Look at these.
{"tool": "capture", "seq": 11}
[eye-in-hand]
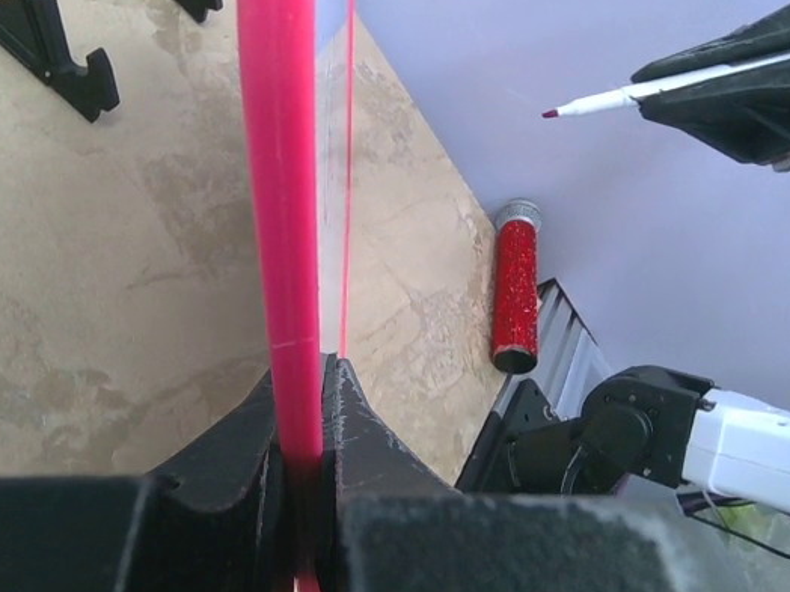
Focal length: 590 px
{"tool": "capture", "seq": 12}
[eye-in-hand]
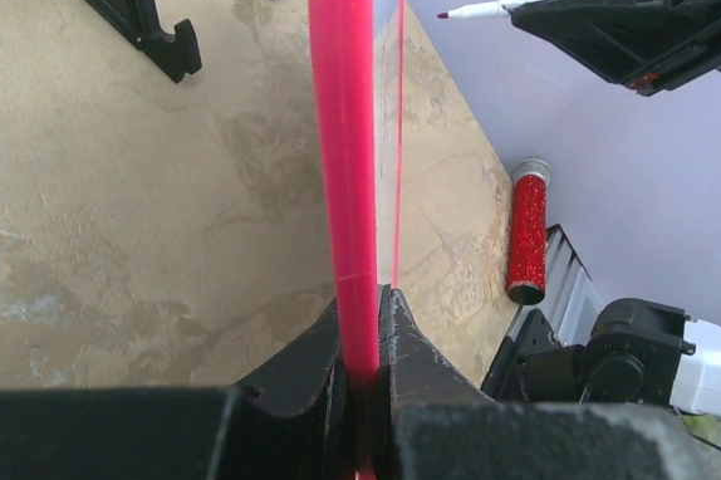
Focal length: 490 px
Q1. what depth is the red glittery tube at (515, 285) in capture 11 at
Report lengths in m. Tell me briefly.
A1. The red glittery tube at (515, 285) in capture 11 appears at a camera distance of 0.576 m.

